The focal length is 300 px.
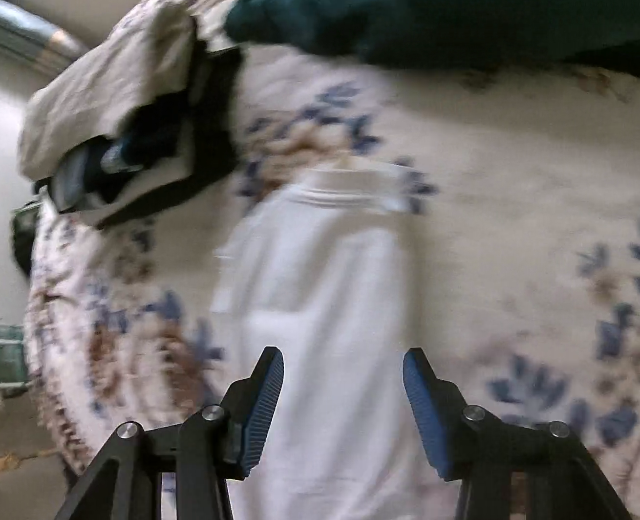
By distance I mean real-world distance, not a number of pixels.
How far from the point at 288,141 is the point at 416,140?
0.432 feet

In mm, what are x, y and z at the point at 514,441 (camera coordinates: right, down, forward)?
(49, 46, 54)

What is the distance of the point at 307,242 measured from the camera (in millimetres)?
225

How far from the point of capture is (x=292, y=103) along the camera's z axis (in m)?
0.30

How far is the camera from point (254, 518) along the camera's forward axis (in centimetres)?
20.4

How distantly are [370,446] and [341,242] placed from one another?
0.15 m

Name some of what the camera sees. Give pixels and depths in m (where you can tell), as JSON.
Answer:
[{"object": "floral bedspread", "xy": [540, 180], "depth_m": 0.181}, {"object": "white garment", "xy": [325, 297], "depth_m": 0.216}, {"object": "cream cloth", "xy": [110, 82]}]

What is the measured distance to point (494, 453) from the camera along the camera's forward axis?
0.05 metres

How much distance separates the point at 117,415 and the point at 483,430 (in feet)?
1.53

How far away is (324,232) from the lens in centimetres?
22.2

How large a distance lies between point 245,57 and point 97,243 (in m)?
0.37

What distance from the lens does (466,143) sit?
0.21m

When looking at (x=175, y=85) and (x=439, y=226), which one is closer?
(x=439, y=226)

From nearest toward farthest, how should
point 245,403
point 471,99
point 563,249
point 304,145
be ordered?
point 245,403 < point 563,249 < point 471,99 < point 304,145

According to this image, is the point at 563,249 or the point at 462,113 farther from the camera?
the point at 462,113

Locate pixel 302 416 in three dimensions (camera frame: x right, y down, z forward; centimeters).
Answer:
(-1.5, 12.0, 20.8)

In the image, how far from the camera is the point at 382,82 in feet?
0.86

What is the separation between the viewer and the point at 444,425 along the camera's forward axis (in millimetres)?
65
